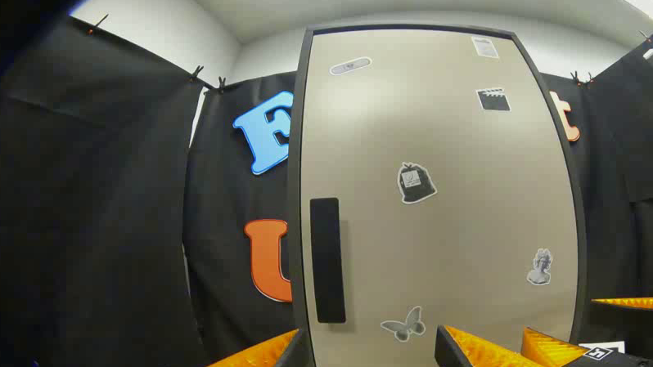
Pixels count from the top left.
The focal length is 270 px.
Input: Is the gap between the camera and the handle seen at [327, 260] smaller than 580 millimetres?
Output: Yes
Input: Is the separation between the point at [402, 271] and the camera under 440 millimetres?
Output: Yes
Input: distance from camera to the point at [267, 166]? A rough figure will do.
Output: The depth is 903 millimetres.
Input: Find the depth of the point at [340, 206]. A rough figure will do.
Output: I'd say 298 millimetres.
